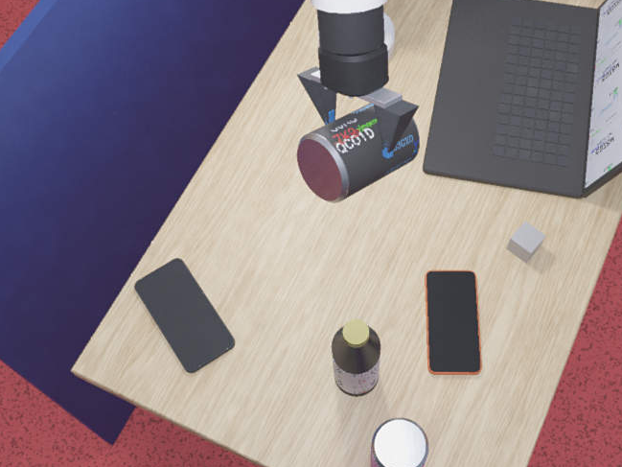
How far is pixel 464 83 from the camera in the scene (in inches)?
51.02

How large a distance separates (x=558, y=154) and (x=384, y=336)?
15.00 inches

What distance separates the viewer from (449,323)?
1.133m

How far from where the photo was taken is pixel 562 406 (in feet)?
6.259

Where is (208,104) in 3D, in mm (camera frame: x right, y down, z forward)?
(-201, -254, 1668)

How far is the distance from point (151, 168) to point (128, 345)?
1.590 ft

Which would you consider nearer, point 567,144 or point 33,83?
point 33,83

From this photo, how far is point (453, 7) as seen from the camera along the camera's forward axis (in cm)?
136.2

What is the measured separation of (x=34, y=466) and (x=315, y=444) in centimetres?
107.5

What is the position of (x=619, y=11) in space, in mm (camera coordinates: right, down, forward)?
(470, -339, 1264)

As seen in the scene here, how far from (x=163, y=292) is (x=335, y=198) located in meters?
0.433

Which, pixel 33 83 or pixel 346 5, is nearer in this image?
pixel 346 5

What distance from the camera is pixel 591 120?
1242mm

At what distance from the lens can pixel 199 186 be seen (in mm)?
1255

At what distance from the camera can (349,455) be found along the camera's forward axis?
1.073 m

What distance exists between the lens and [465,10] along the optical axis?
1.358 metres

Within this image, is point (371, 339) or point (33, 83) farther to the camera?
point (33, 83)

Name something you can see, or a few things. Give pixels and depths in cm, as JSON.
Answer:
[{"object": "bottle", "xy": [356, 358], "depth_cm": 98.3}, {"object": "phone", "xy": [452, 322], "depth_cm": 113.3}, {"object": "can", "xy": [351, 154], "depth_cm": 80.2}, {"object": "block", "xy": [525, 242], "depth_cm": 114.9}]
